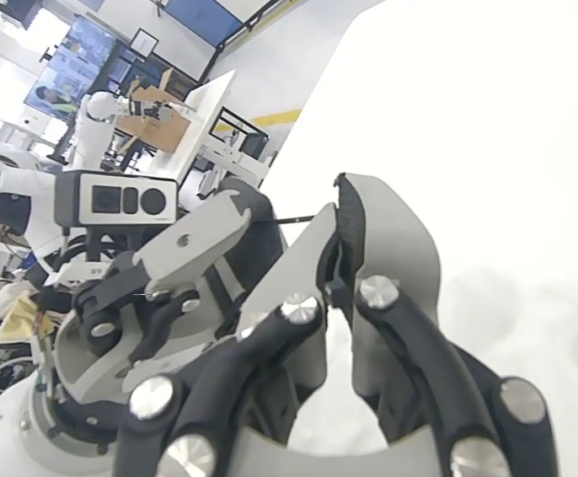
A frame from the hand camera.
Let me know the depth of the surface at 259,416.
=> 81 mm
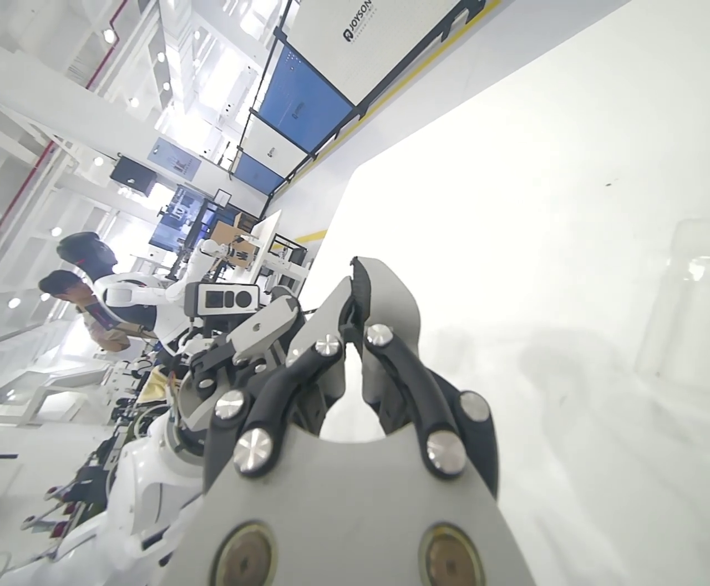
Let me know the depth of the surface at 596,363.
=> 176 mm
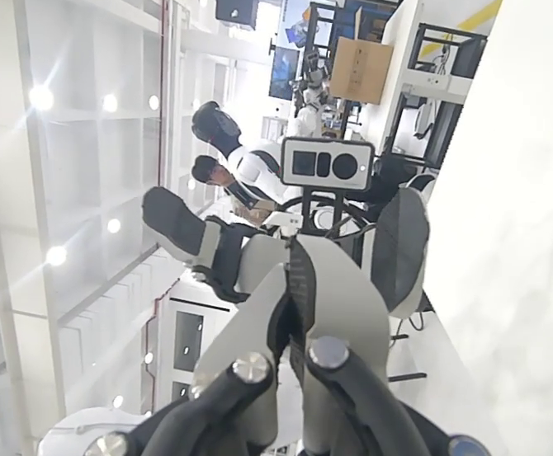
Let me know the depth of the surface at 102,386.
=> 4712 mm
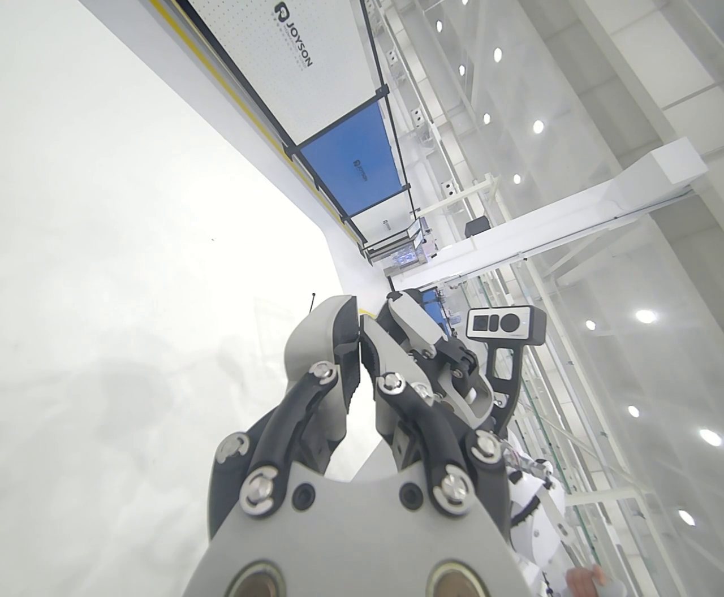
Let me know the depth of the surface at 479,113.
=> 3931 mm
